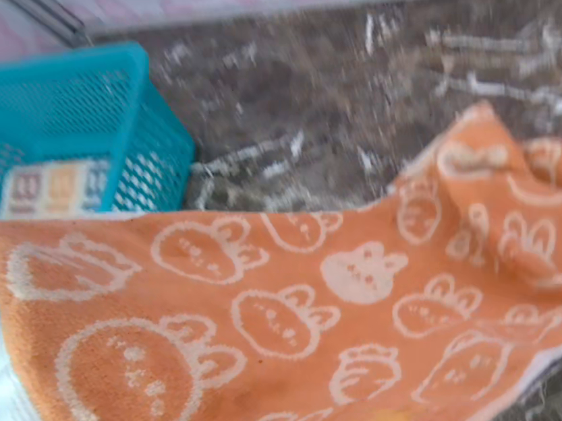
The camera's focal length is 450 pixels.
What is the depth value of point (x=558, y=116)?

In this image, the depth of point (x=558, y=116) is roughly 34.1 cm.

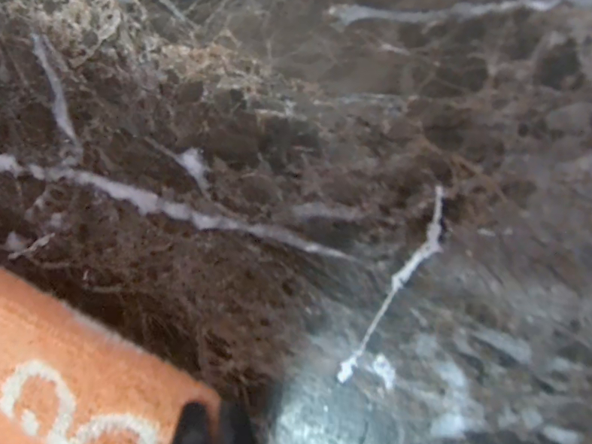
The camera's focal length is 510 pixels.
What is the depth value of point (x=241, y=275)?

In this image, the depth of point (x=241, y=275) is roughly 14.5 cm.

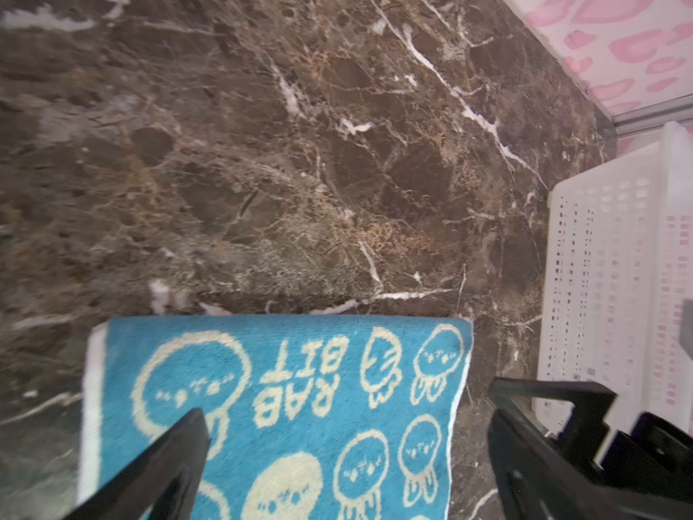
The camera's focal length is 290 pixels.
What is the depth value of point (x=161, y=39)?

In this image, the depth of point (x=161, y=39) is roughly 13.6 cm.

